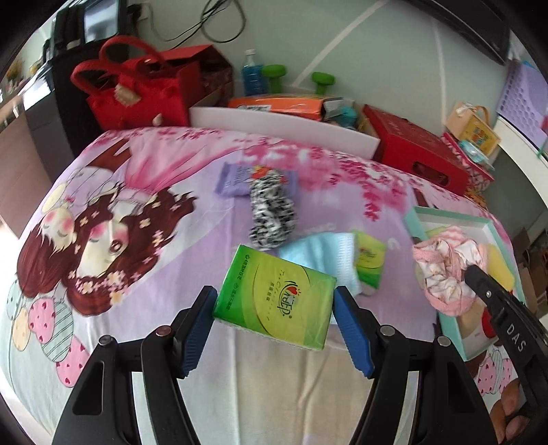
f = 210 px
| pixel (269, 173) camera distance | 10.6 inches. |
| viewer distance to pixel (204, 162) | 11.9 inches. |
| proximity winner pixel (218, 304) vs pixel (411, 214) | Pixel (218, 304). |
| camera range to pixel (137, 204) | 9.2 inches. |
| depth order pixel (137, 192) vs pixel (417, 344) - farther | Pixel (137, 192). |
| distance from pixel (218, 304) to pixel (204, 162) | 10.3 inches. |
